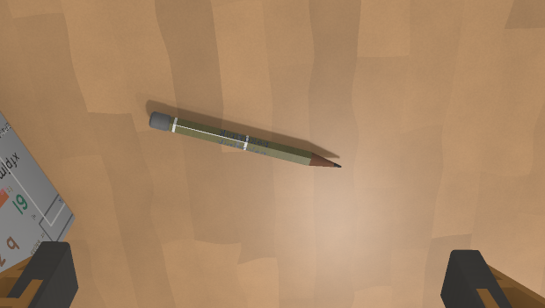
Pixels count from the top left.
[INFO] distance from camera to pixel (381, 249): 280 millimetres
[INFO] distance from camera to the pencil seen at (236, 140): 240 millimetres
[INFO] distance from camera to pixel (531, 118): 243 millimetres
[INFO] distance from camera to pixel (152, 29): 223 millimetres
[INFO] distance from camera to pixel (46, 111): 241 millimetres
[INFO] distance from camera to pixel (242, 26): 222 millimetres
